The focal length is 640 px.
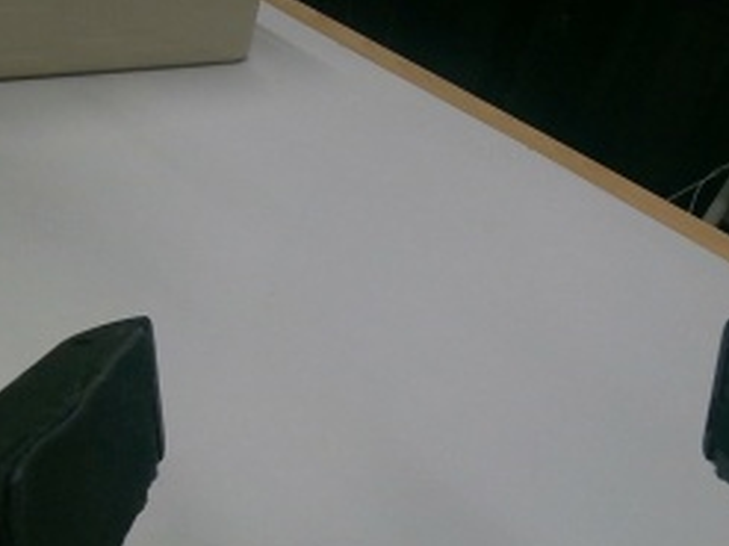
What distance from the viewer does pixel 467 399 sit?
0.246 metres

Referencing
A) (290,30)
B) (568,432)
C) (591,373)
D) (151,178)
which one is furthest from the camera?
(290,30)

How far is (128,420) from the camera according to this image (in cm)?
8.4

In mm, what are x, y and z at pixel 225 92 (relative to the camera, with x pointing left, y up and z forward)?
(89, 116, 423)

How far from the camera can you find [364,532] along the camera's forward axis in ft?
0.620

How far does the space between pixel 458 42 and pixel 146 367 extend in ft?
5.355

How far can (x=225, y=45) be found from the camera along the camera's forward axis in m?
0.454

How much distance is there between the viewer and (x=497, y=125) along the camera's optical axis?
55.5 centimetres

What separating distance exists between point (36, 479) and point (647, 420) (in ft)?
0.820

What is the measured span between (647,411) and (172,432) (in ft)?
0.624

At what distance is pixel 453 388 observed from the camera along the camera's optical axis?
24.9 centimetres

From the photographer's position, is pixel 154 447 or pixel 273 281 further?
pixel 273 281

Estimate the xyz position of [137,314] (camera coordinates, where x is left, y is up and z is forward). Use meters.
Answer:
(0.085, -0.016, 0.242)

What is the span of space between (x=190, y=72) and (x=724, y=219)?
60.62 inches

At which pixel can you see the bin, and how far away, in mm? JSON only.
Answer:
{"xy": [22, 7], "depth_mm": 348}

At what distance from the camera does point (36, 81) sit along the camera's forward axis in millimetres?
374

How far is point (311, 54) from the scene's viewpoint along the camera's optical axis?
0.527 meters
